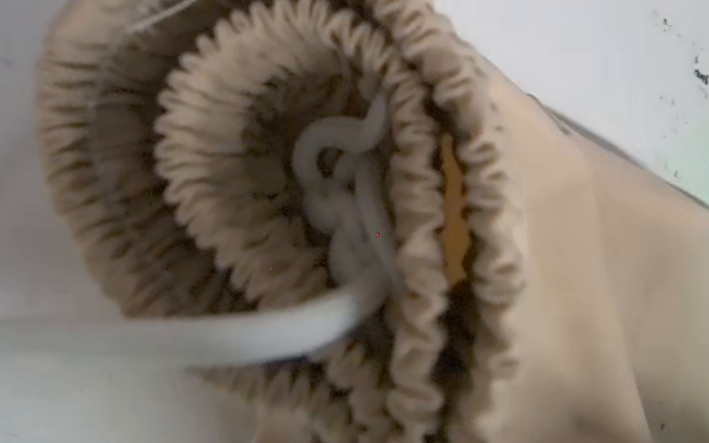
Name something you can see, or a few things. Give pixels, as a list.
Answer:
- trailing drawstring (82, 342)

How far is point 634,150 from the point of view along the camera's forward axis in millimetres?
421

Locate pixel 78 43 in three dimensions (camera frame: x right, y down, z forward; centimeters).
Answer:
(-4.0, -2.4, 8.7)

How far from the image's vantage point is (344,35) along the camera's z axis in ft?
0.273

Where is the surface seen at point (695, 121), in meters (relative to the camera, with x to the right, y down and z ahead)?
(0.282, -0.077, 0.485)

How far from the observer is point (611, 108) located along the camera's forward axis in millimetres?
409

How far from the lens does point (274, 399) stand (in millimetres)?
92

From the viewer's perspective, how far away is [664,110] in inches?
17.93

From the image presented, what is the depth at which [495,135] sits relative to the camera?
0.076m

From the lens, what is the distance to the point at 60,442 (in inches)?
7.99

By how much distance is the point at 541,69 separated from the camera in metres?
0.368
